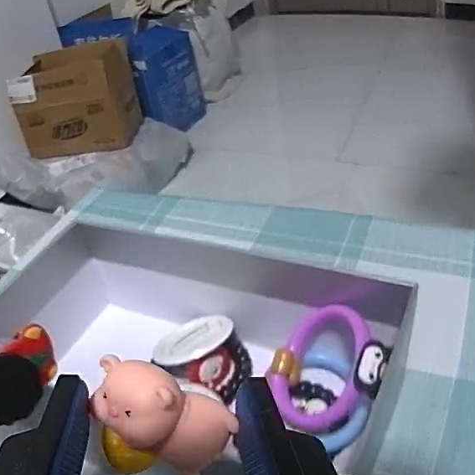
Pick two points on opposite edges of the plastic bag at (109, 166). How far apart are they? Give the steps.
Real size ≈ 45.7 cm
Edge pixels: (9, 192), (189, 146)
Size in pixels = √((189 - 9)² + (192 - 146)²) = 186 px
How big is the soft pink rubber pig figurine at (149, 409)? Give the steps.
Real size ≈ 3.2 cm
Edge pixels: (102, 383), (222, 450)
Size in pixels = √((222 - 102)² + (450 - 383)²) = 137 px
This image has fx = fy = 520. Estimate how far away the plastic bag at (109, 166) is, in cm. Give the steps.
Distance = focal length × real size / size in pixels = 520 × 45.7 / 186 = 127.8 cm
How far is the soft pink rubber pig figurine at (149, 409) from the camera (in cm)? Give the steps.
Distance = focal length × real size / size in pixels = 520 × 3.2 / 137 = 12.1 cm
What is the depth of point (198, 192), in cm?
119.8
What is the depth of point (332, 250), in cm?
31.1
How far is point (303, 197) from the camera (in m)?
1.092
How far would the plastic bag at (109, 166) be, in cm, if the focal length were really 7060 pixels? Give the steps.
Distance = focal length × real size / size in pixels = 7060 × 45.7 / 186 = 1734.6 cm
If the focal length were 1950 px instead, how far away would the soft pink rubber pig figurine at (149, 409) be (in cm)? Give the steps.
Distance = focal length × real size / size in pixels = 1950 × 3.2 / 137 = 45.5 cm
